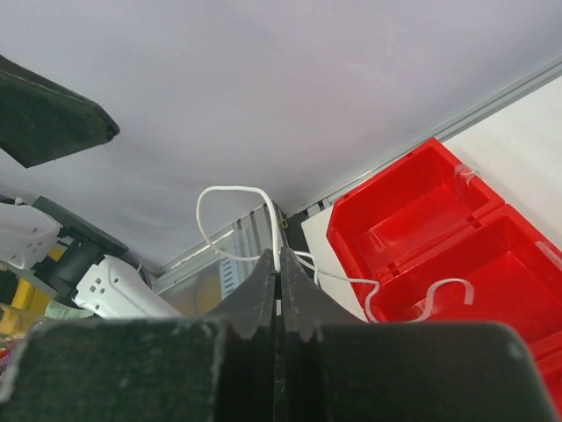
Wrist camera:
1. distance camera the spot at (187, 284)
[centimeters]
About 62.7 centimeters.
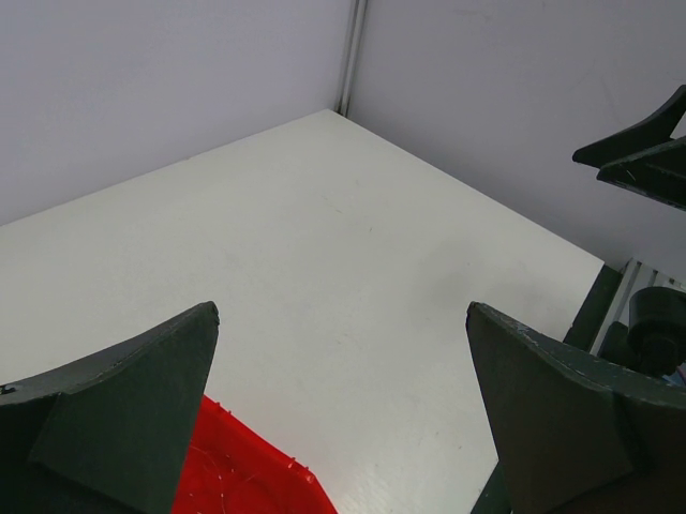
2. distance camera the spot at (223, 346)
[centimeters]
About 51.8 centimeters.
